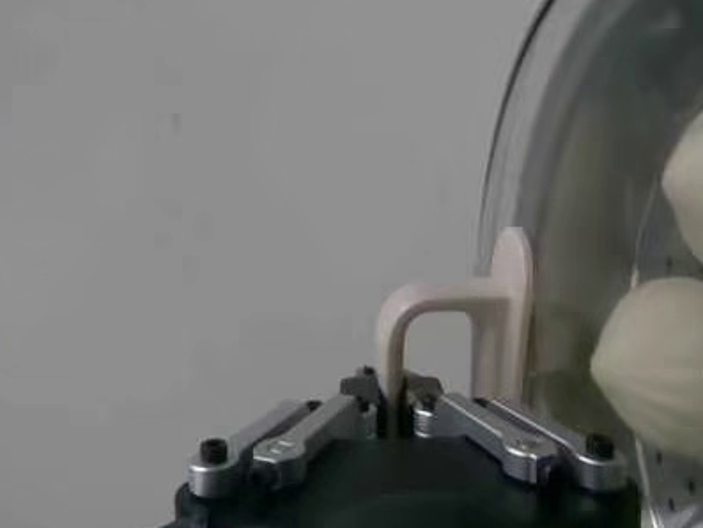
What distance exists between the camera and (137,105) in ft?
1.58

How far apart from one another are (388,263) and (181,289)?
178mm

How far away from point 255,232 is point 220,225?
0.03 m

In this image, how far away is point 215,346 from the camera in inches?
19.77

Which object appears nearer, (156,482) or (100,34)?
(100,34)

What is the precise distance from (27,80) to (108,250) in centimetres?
15.5

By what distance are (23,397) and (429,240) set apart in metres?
0.38

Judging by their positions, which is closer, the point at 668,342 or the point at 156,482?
the point at 668,342

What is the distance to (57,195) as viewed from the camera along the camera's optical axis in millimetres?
489

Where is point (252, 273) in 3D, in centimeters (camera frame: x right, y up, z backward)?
(-8.4, -0.8, -49.7)

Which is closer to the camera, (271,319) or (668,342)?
(668,342)

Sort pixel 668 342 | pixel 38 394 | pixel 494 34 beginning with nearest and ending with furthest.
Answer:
pixel 668 342
pixel 494 34
pixel 38 394

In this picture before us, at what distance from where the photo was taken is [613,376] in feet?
0.86

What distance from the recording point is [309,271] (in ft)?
1.63

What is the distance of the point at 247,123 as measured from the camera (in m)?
0.48

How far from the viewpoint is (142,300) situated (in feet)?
1.64

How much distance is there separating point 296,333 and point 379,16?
0.897ft

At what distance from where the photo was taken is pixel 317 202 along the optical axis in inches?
19.33

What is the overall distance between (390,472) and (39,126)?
0.45 metres

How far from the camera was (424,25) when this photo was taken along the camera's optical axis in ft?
1.55

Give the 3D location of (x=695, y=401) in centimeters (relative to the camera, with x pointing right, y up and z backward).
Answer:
(13.9, -5.6, -23.4)

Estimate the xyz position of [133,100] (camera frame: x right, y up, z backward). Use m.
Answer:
(-0.181, 0.136, -0.480)

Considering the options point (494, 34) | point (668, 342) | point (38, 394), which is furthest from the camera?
point (38, 394)
